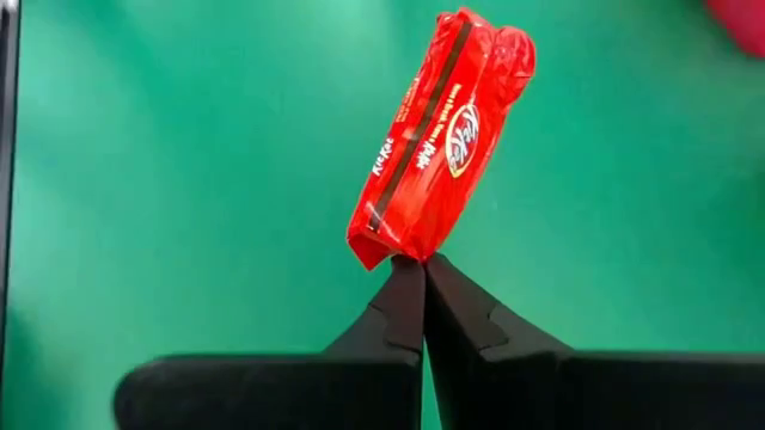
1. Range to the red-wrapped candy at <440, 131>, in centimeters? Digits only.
10
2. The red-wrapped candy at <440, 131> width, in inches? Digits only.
1
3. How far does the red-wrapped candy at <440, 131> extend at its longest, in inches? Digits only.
3
